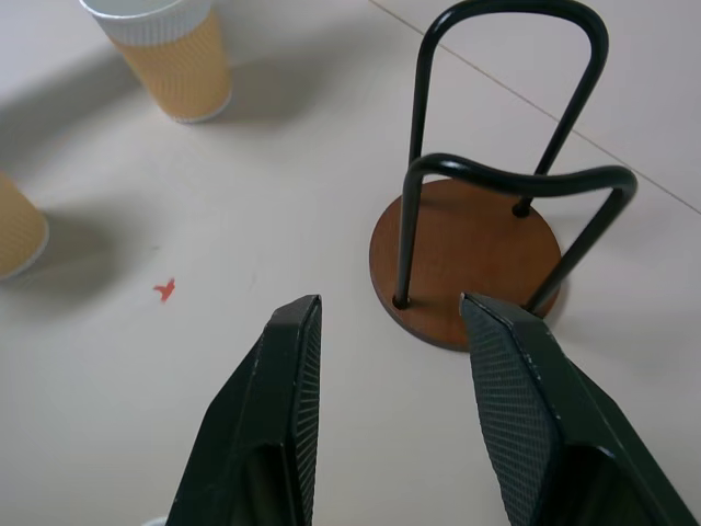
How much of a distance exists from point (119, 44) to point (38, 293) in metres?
0.15

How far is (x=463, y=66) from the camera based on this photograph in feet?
1.05

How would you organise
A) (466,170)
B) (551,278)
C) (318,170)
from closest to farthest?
(466,170), (551,278), (318,170)

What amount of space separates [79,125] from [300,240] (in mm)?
196

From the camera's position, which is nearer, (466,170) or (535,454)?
(535,454)

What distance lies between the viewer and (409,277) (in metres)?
0.20

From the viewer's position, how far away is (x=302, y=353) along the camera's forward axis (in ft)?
0.24

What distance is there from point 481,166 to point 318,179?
17.7 centimetres

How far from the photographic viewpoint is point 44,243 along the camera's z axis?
0.26 m

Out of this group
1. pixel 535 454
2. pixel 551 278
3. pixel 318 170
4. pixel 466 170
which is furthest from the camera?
pixel 318 170

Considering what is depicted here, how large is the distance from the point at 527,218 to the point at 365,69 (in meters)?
0.17

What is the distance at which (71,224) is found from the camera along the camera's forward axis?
27.6 cm

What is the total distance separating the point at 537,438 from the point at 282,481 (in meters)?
0.04

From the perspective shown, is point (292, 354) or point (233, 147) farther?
point (233, 147)

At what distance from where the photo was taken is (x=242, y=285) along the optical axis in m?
0.25

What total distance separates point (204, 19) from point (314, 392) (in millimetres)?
253

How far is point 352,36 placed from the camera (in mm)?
341

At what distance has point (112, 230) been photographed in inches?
10.72

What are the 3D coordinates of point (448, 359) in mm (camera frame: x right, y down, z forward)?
(53, 50, 222)

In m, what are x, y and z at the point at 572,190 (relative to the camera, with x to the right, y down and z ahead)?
(0.061, -0.019, 0.115)

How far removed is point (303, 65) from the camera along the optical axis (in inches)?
12.99

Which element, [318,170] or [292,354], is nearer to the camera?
[292,354]

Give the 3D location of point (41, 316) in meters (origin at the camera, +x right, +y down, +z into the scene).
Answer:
(-0.176, 0.031, 0.248)
